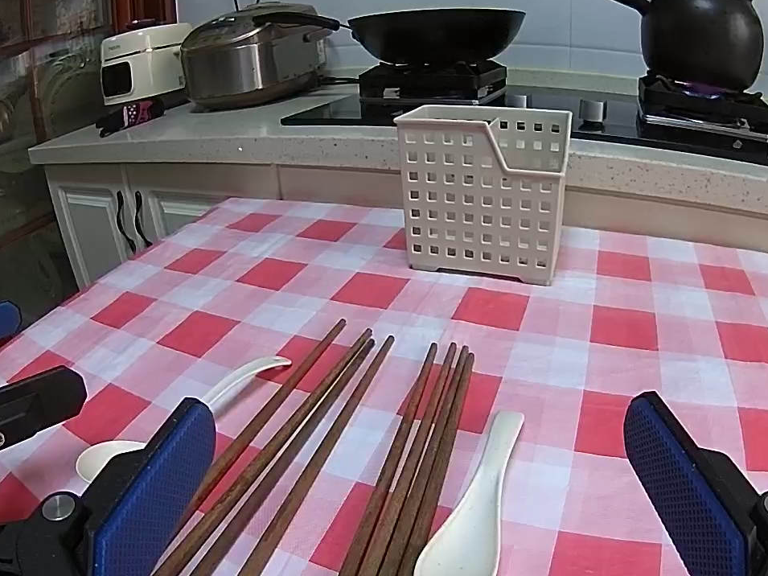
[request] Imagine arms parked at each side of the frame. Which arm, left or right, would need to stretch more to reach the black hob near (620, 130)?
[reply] left
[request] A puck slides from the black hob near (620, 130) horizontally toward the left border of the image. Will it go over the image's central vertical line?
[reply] yes
